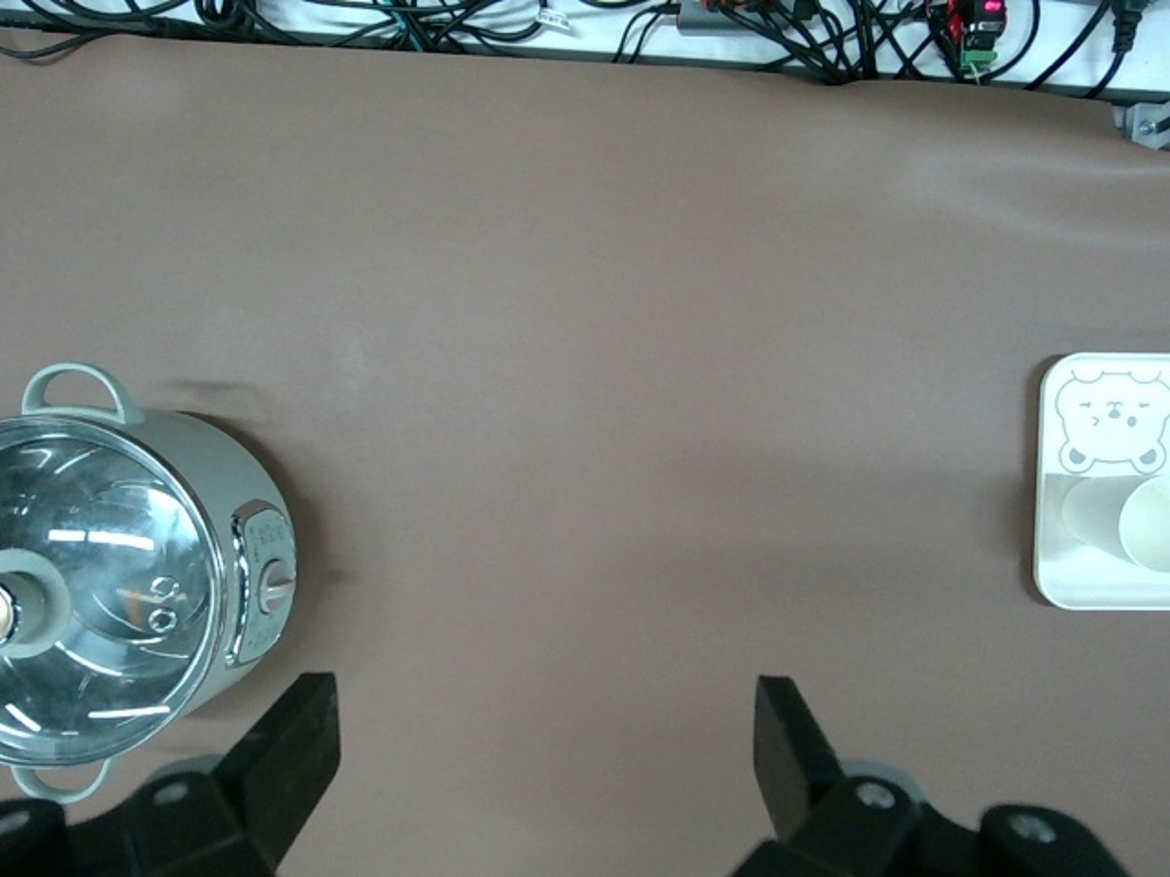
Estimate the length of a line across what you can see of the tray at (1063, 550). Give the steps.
True size ~ 22.0 cm
Edges: (1101, 353), (1101, 609)
Size in pixels = 609 - 353 = 256 px
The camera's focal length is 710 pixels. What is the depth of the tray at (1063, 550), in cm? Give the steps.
Depth = focal length * true size / size in pixels = 710 * 22.0 / 256 = 61.0 cm
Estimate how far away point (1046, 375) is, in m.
0.60
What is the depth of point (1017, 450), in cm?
60.9
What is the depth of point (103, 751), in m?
0.49
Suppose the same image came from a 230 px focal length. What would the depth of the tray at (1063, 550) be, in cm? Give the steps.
Depth = focal length * true size / size in pixels = 230 * 22.0 / 256 = 19.8 cm
